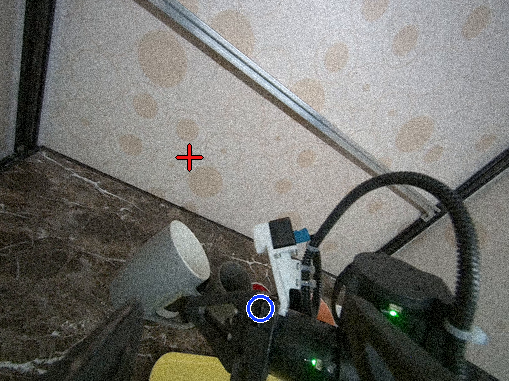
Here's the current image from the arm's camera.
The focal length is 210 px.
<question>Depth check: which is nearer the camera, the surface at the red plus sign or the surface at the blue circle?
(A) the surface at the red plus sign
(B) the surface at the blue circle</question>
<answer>B</answer>
